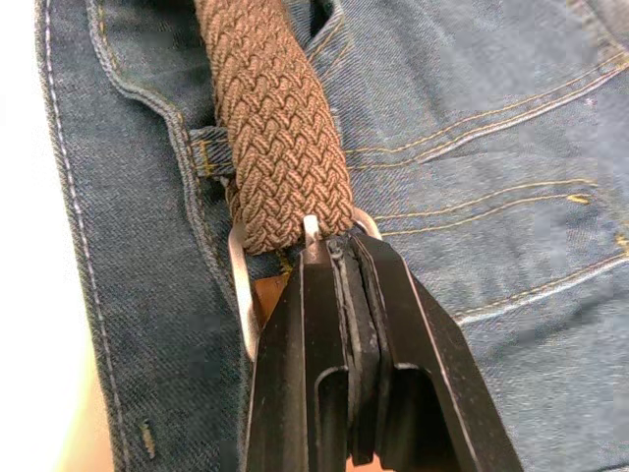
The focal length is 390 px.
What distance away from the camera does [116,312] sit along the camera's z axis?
0.105 metres

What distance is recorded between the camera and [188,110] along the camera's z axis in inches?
4.80

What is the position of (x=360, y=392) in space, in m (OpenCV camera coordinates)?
(0.007, 0.026, 0.063)

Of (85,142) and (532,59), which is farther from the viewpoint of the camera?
(532,59)

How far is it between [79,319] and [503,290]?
0.465 feet

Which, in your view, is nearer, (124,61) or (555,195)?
(124,61)

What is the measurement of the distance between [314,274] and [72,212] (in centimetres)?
7.9

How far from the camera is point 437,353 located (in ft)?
0.198

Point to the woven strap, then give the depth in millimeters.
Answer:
(275, 129), 95 millimeters

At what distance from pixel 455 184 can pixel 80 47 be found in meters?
0.143

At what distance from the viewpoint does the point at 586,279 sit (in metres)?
0.156

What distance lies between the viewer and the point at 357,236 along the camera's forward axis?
92mm

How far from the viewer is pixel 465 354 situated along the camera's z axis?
0.205 feet

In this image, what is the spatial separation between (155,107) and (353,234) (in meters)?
0.069

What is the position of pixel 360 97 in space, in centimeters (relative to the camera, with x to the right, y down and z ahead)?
(1.8, -5.4, 15.7)

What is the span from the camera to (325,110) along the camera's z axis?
0.101 metres

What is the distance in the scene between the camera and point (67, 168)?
11.4 cm

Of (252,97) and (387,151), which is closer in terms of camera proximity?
(252,97)

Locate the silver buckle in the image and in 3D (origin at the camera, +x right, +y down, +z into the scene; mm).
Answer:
(242,279), at (-19, 12, 99)
